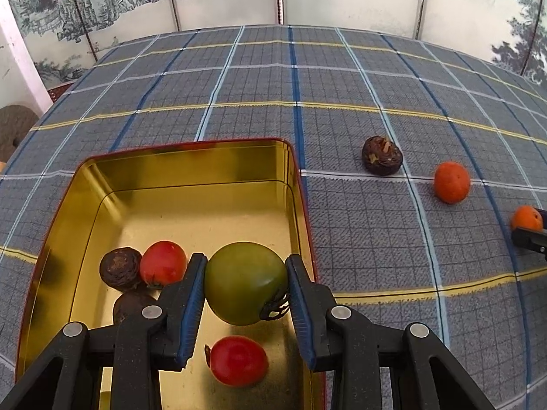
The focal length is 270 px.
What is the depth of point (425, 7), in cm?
59.1
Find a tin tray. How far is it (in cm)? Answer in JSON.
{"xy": [203, 196], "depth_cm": 22.3}
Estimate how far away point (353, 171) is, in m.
0.228
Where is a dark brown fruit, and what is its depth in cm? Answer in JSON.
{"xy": [382, 158], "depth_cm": 21.0}
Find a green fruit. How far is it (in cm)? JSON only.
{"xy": [244, 274], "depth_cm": 9.7}
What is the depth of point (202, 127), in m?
0.286
